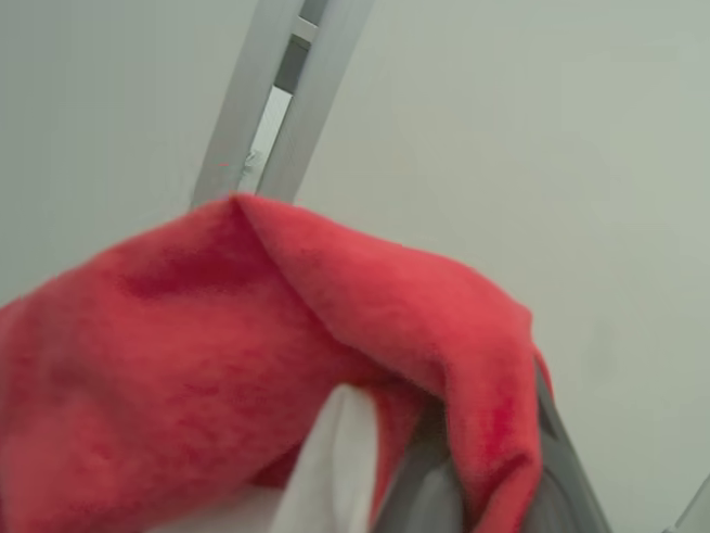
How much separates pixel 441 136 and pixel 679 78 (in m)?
0.296

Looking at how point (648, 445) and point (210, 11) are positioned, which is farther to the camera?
point (648, 445)

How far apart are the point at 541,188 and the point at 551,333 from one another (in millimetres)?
198

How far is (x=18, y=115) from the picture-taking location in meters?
0.536

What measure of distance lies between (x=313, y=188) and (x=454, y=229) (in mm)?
161

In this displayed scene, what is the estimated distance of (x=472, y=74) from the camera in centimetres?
56.8

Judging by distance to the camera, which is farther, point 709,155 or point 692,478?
point 692,478

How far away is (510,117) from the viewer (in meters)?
0.587

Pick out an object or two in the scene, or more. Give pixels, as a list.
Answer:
- red garment (213,358)

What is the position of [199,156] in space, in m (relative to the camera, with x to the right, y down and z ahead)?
(-0.142, -0.101, 0.571)

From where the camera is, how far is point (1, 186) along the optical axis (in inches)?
21.67

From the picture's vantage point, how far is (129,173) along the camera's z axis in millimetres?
565

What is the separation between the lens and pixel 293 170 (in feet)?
1.910

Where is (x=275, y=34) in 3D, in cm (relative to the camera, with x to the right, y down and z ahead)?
(-6.6, -20.8, 54.6)

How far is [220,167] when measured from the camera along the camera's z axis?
0.577 meters

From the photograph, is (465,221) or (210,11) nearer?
(210,11)

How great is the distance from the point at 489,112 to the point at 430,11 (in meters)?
0.110

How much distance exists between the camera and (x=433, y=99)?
0.570 m
